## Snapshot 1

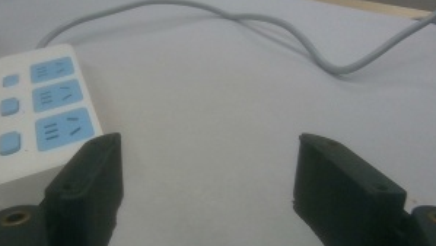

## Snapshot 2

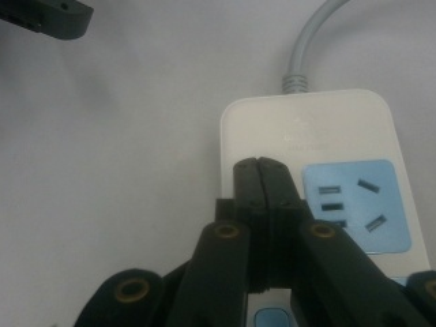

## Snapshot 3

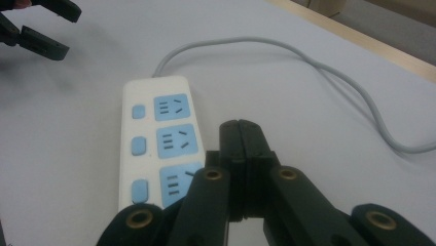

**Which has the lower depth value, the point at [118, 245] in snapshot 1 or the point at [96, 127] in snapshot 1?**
the point at [118, 245] in snapshot 1

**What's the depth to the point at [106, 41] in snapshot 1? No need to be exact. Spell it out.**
thirty-six centimetres

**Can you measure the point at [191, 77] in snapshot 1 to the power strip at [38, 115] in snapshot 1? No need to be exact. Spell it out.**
fourteen centimetres

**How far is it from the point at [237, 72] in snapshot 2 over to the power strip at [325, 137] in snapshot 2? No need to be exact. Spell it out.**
seven centimetres

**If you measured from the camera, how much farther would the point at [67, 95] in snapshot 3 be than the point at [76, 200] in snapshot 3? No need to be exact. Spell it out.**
seven centimetres

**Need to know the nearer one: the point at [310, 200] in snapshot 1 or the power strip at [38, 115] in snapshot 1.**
the point at [310, 200] in snapshot 1

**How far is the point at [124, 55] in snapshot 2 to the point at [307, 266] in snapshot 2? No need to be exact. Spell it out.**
sixteen centimetres

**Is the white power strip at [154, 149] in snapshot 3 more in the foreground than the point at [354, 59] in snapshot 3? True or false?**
true

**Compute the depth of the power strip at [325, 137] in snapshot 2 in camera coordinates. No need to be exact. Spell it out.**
twelve centimetres

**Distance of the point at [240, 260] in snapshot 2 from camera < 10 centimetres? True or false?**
true

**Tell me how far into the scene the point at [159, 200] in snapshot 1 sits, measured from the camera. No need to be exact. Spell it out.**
nineteen centimetres

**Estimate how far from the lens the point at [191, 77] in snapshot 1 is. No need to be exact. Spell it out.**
thirty centimetres

